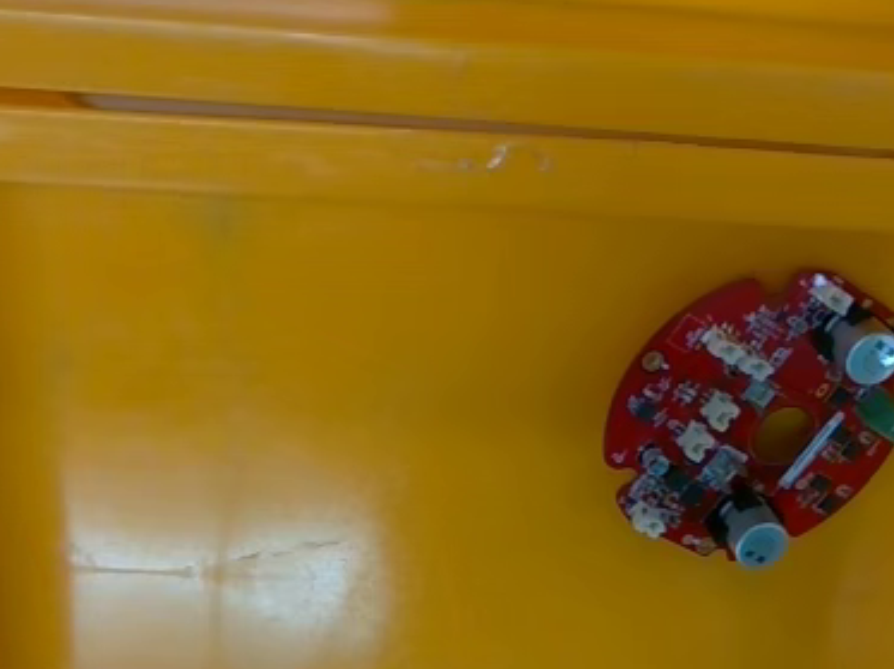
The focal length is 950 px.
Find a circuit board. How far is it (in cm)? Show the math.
Position in the image: (693, 420)
Endpoints: (623, 512), (892, 312)
Apparent span = √((892 − 623)² + (512 − 312)²) = 335 px
True span ≈ 9.4 cm
Depth = focal length × true span ÷ apparent span = 950 × 9.4 ÷ 335 = 26.7 cm
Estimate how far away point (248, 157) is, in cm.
18.0
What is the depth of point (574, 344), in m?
0.265
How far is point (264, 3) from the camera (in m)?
0.226
